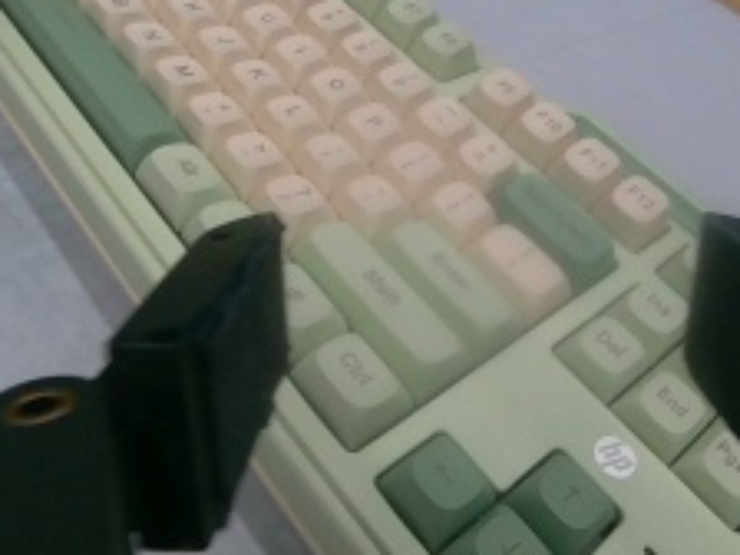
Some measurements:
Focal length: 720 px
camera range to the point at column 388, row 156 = 203 millimetres
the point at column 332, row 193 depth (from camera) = 195 millimetres
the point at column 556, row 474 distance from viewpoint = 151 millimetres
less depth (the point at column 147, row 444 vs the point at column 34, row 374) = The point at column 147, row 444
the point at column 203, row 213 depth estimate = 177 millimetres
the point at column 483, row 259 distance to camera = 185 millimetres
